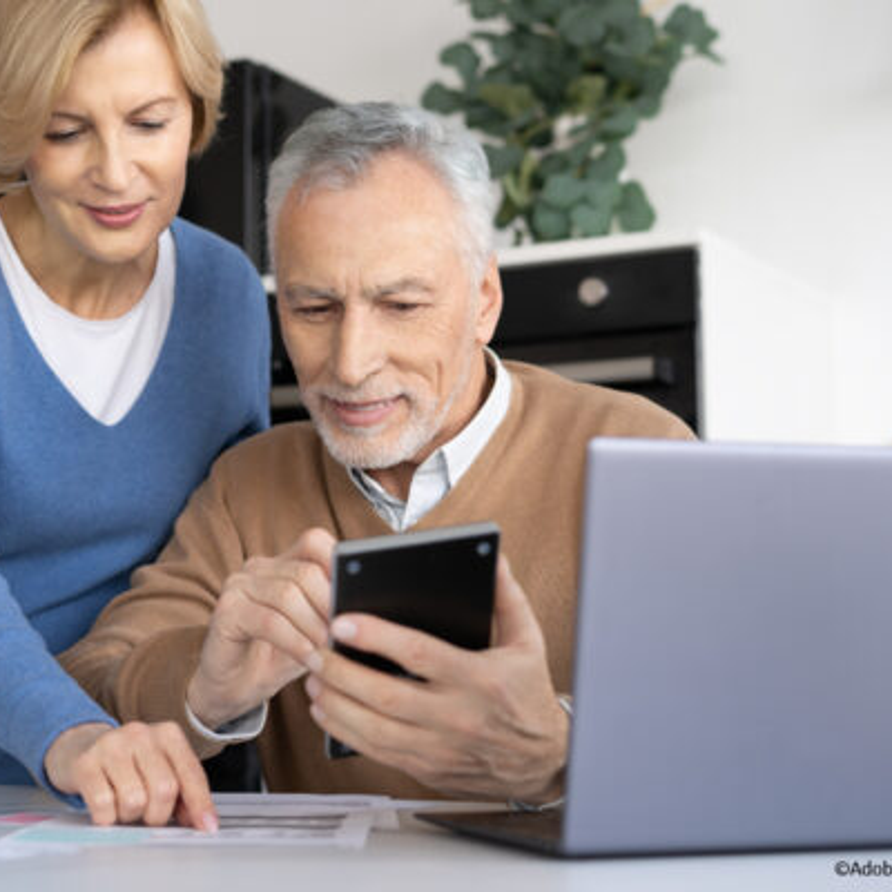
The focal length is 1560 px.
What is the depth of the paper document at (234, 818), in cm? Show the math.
Edges: (18, 828), (375, 825)
Actual size ≈ 23.3 cm
Size in the image = √((375 − 18)² + (828 − 825)²) = 357 px
Depth = focal length × actual size / size in the image = 1560 × 23.3 / 357 = 101.8 cm
